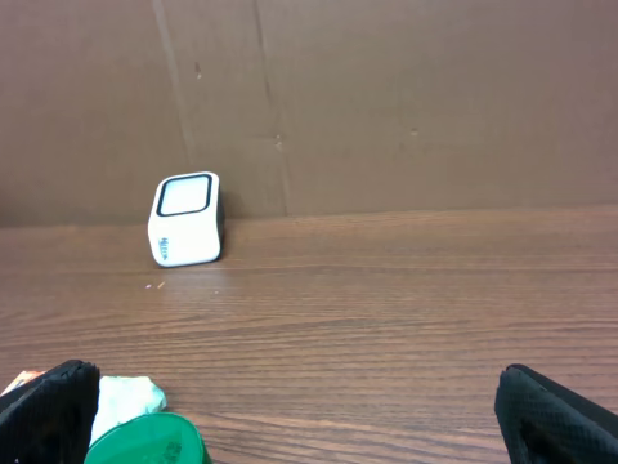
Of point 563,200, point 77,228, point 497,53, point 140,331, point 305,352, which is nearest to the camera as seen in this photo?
point 305,352

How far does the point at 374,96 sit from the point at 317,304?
0.967 feet

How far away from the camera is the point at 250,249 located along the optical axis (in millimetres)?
569

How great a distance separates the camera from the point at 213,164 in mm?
646

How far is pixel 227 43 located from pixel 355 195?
0.913 feet

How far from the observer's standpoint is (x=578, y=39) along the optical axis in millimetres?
486

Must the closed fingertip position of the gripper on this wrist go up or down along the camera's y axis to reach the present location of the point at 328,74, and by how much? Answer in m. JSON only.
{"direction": "up", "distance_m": 0.245}

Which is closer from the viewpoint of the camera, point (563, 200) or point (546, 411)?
point (546, 411)

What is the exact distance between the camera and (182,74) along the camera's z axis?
596mm

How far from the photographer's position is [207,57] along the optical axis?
0.58 m

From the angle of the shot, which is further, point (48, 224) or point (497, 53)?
point (48, 224)

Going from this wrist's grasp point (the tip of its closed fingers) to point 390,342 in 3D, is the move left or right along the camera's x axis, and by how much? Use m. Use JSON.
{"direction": "right", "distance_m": 0.075}

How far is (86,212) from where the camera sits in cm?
74.0

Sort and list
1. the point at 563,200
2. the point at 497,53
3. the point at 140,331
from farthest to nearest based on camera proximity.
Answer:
the point at 563,200 > the point at 497,53 > the point at 140,331

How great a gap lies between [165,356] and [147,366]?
0.02m

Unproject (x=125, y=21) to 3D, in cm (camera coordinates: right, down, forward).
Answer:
(-26.0, -29.9, 58.0)

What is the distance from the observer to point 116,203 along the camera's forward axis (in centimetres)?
71.7

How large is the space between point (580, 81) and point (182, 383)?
0.55 metres

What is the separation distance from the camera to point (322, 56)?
1.801 ft

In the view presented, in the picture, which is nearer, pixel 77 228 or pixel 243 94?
pixel 243 94

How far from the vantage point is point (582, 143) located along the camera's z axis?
534 millimetres

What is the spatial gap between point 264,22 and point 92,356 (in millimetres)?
449

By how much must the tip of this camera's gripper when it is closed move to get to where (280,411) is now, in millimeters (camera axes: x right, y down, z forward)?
(-20, 102, 222)

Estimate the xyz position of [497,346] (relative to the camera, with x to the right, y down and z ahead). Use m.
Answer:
(0.158, 0.096, 0.353)

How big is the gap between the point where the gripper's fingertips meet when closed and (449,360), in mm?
284

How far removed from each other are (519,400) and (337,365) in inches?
10.97

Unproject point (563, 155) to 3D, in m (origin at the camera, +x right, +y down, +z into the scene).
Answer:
(0.329, -0.099, 0.544)
